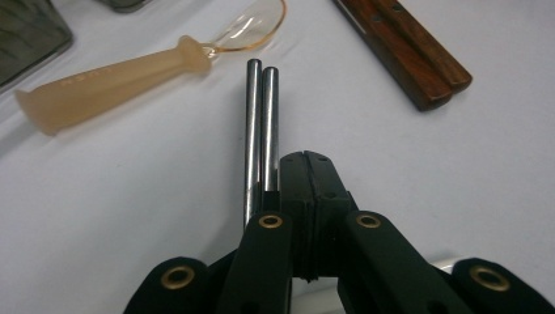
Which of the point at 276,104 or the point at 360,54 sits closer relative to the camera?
the point at 276,104

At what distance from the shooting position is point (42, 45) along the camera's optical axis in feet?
0.456

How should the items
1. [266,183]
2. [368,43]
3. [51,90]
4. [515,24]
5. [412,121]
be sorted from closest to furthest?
[266,183]
[51,90]
[412,121]
[368,43]
[515,24]

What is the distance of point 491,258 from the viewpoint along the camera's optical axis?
11.6cm

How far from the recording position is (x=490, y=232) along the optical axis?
0.121 m

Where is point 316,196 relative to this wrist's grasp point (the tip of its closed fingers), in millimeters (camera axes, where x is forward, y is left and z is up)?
(-38, -1, -3)

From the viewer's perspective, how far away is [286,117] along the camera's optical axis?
5.57 inches

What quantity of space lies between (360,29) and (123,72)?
0.444 ft

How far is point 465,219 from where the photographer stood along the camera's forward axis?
0.404 ft

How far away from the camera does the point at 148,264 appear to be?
4.20 inches

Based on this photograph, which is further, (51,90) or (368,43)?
(368,43)

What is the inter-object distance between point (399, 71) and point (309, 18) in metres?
0.067

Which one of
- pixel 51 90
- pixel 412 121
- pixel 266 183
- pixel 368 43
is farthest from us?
pixel 368 43

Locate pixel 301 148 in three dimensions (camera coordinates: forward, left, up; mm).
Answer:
(134, -11, 4)

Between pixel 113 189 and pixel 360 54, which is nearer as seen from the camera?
pixel 113 189

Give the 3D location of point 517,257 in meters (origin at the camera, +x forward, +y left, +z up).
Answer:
(0.117, -0.100, -0.042)

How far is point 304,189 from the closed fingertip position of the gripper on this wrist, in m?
0.034

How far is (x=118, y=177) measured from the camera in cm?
12.2

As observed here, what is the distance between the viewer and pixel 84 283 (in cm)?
10.3

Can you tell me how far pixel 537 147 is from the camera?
14.3 centimetres

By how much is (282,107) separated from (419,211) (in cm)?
8.0

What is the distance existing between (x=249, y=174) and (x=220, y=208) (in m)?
0.029

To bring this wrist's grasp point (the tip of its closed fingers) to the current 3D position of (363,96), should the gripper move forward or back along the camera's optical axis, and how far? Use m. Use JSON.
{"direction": "forward", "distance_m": 0.037}

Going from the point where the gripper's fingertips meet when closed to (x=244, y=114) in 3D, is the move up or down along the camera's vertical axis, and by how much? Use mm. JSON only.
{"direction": "up", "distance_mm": 28}

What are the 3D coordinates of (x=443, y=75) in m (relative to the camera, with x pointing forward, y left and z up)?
(0.144, -0.085, 0.042)

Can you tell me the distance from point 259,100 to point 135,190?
65 mm

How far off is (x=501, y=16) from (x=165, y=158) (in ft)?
0.769
